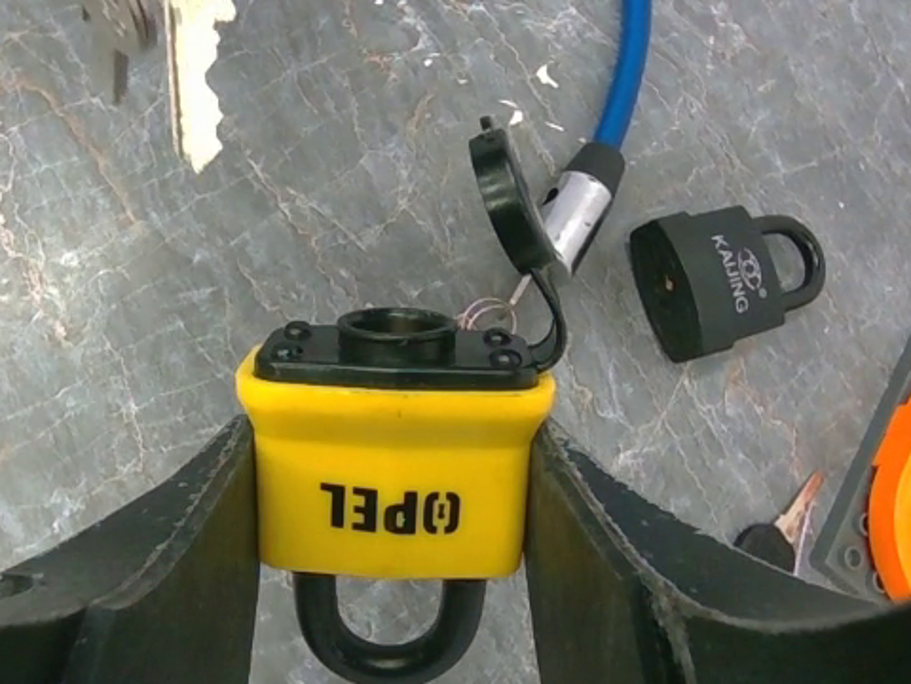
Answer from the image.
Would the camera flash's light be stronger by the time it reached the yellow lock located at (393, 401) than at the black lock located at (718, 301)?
yes
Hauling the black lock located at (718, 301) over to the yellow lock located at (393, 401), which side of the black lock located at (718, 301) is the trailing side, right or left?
right
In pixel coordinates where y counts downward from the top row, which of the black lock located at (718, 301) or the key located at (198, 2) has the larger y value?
the black lock
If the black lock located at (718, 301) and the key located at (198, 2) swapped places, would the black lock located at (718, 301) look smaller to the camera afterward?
no
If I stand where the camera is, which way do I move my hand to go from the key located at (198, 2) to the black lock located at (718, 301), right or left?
right
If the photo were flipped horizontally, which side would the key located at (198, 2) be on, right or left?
right
